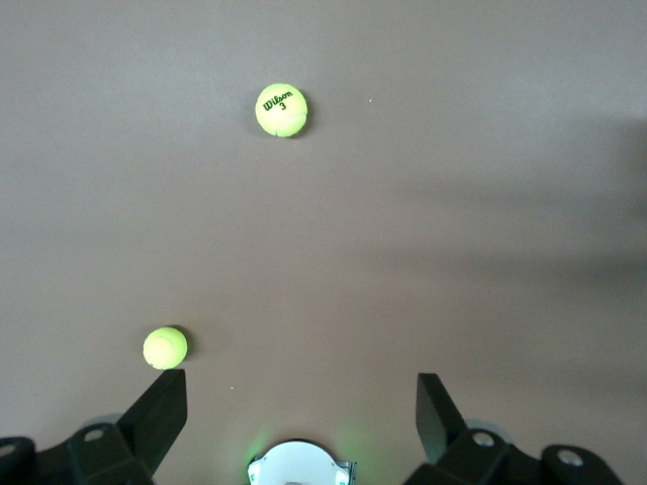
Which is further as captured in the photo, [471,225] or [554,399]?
[554,399]

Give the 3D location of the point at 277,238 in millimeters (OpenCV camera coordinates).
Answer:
(-76, -12, 611)

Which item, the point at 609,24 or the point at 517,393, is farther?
the point at 517,393

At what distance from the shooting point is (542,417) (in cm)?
68.2

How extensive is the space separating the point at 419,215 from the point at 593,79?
0.974 feet

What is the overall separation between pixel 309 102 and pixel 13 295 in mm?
590

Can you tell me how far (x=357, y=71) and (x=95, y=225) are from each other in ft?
1.53

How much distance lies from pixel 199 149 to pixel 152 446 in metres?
0.52

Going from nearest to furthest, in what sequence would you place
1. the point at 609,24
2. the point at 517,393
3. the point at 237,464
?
the point at 609,24 < the point at 517,393 < the point at 237,464

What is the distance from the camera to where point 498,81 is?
53.6cm

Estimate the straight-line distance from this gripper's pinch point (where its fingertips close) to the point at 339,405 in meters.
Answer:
0.57

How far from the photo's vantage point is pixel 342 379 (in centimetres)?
67.9

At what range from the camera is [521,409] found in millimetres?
679

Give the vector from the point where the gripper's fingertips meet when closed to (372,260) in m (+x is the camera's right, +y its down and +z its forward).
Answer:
(0.082, -0.041, 0.451)

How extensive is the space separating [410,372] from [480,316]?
151mm

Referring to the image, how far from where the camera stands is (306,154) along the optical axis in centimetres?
57.4

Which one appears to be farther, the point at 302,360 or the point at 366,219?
the point at 302,360

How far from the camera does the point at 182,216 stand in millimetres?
607

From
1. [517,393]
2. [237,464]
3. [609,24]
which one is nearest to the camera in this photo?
[609,24]

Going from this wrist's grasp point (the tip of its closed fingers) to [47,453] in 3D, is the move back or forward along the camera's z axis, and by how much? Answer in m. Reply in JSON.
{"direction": "back", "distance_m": 0.058}

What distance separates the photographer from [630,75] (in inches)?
20.81

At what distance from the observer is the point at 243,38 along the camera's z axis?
20.97 inches

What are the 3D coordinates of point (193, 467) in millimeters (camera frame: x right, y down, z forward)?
(-257, 426, 751)

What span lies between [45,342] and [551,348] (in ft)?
2.84

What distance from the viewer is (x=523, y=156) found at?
1.848ft

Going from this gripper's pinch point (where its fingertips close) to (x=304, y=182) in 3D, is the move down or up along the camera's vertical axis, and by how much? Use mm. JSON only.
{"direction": "up", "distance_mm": 158}

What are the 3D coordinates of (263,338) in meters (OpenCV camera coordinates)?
(-0.107, 0.156, 0.663)
